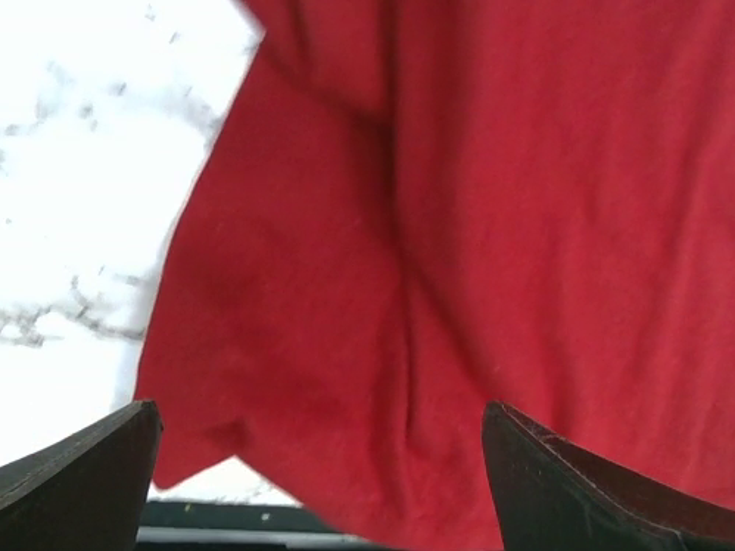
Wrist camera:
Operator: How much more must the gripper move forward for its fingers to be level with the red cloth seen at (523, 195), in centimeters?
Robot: 12.9 centimeters from the fingertips.
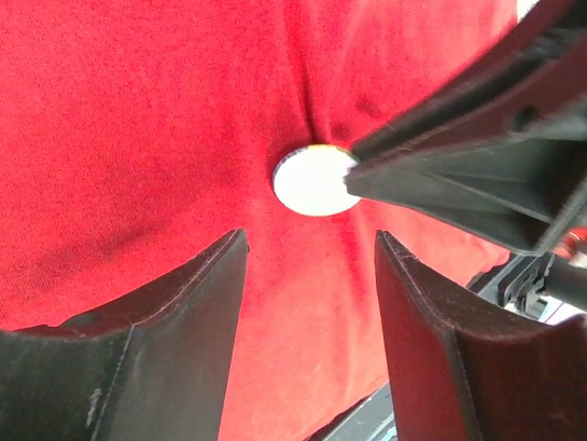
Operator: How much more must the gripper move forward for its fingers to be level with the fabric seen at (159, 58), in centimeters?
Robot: 4.5 centimeters from the fingertips.
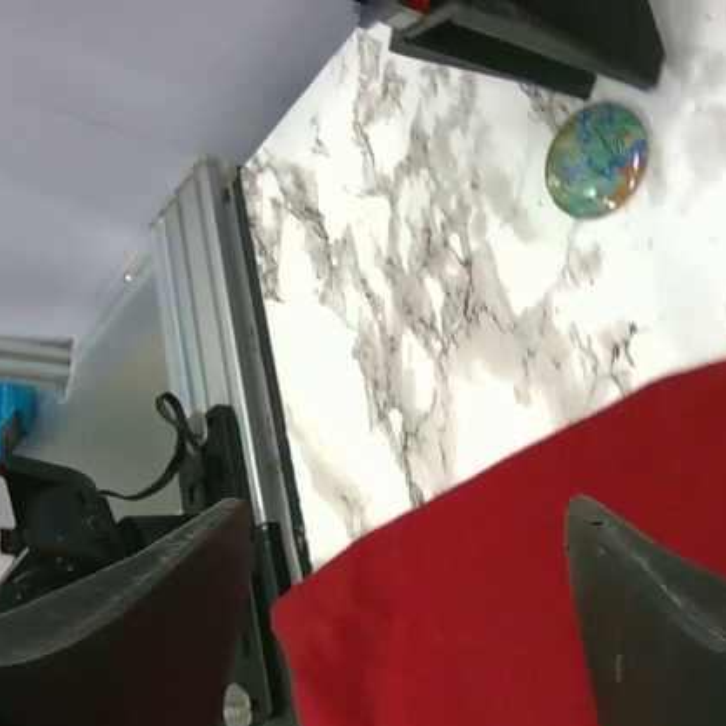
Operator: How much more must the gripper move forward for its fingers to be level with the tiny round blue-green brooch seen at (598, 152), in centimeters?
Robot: 16.8 centimeters from the fingertips.
